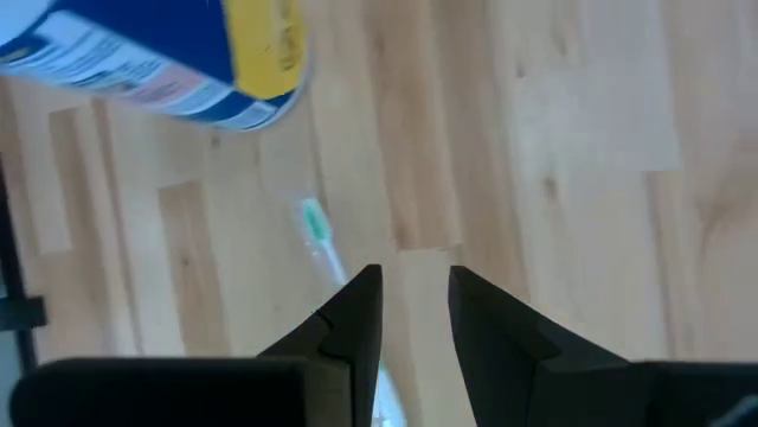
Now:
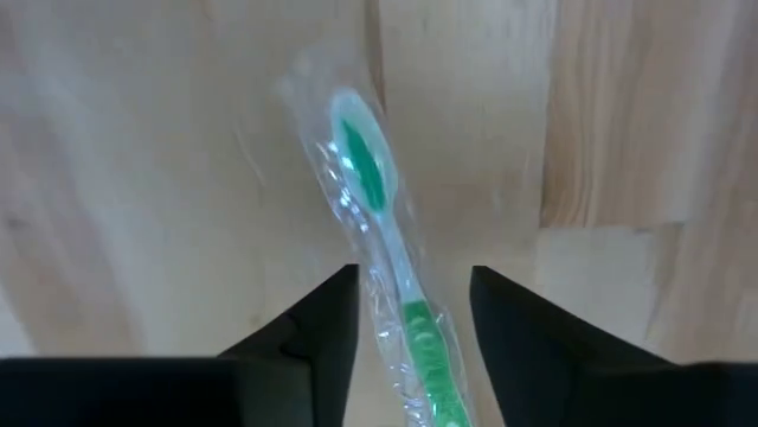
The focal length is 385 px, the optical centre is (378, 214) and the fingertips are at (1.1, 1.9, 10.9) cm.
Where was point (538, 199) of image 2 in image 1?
[393, 235]
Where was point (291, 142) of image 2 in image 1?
[287, 218]
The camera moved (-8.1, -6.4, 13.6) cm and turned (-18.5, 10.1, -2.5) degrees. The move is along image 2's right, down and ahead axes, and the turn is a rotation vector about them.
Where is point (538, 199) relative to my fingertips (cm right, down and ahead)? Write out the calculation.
In image 1: (393, 235)
Lens distortion: small
Corrected for the turn = (393, 235) rotated by (18.5, -10.1, 2.5) degrees = (325, 107)
Parallax in x = 325 - 538 = -213 px
Pixels from centre = 325 - 378 = -53 px
Depth = (focal length · move right - pixels from centre · move ahead) / parallax = (385 · (-8.1) - (-53) · 13.6) / (-213) = (-3118.5 - (-720.8)) / (-213) = -2397.7 / (-213) = 11.3 cm
Right of the camera = (x - centre x) · depth / focal length = (538 - 378) · 11.3 / 385 = 4.7 cm
Down from the camera = (y - centre y) · depth / focal length = (199 - 214) · 11.3 / 385 = -0.4 cm
From the fingertips = (right, down, depth) - fingertips = (4.7, -0.4, 11.3) - (1.1, 1.9, 10.9) = (3.6, -2.3, 0.4) cm
Is that point where the fingertips would close? no
